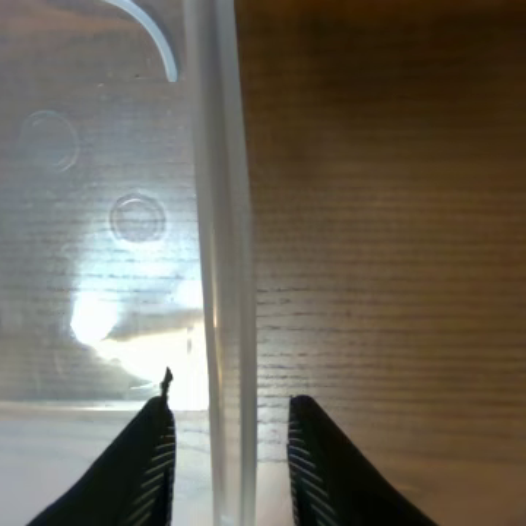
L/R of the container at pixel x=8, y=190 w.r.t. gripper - left
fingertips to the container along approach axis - 3.5 inches
